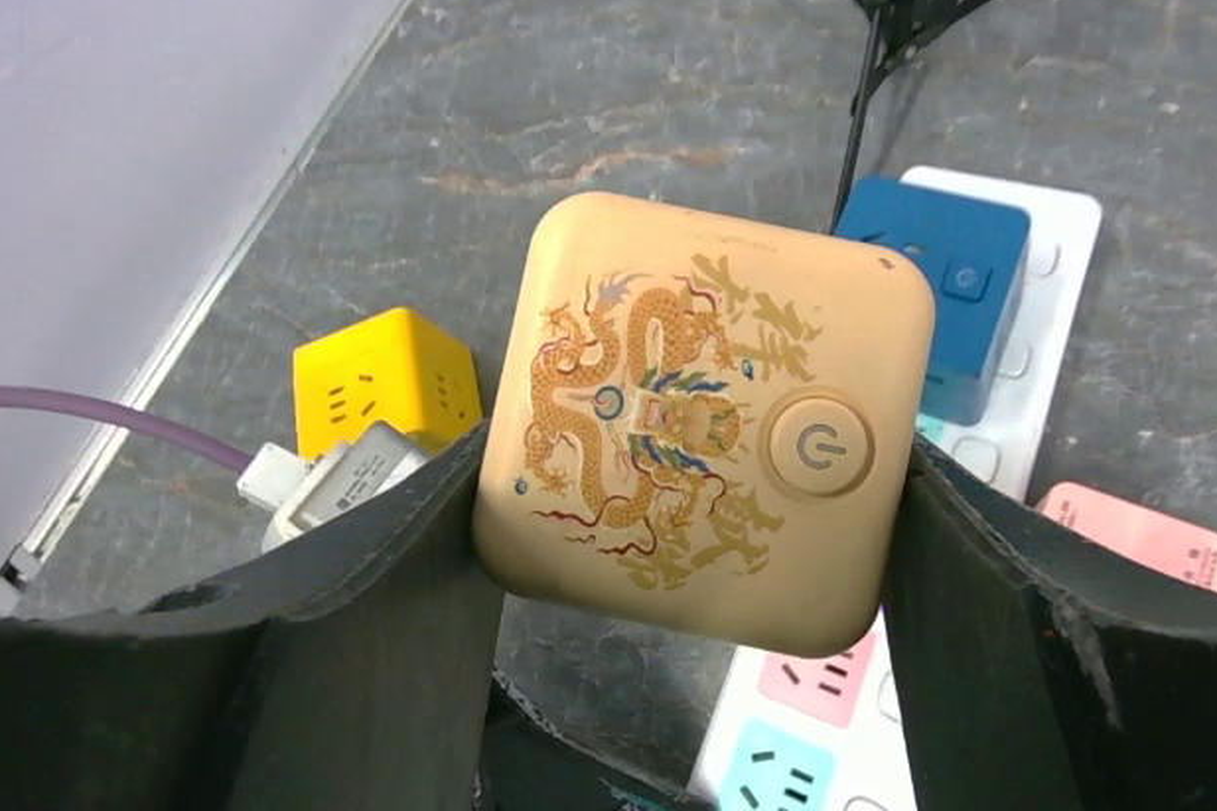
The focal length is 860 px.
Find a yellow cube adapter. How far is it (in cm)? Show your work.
Position in the image: (389, 368)
Endpoints: (295, 387), (474, 377)
Size in pixels = sqrt((474 - 295)^2 + (387 - 377)^2) = 179 px
Real size ≈ 7.5 cm
Distance from the camera = focal length * real size / size in pixels = 860 * 7.5 / 179 = 36.0 cm
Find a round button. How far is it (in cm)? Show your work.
Position in the image: (819, 435)
Endpoints: (770, 445), (870, 445)
Size in pixels = 870 - 770 = 100 px
Real size ≈ 1.3 cm
Distance from the camera = focal length * real size / size in pixels = 860 * 1.3 / 100 = 11.2 cm
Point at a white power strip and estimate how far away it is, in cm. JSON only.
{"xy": [801, 750], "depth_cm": 28.4}
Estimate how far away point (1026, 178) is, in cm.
36.7
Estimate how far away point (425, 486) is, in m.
0.110
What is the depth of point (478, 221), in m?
0.442
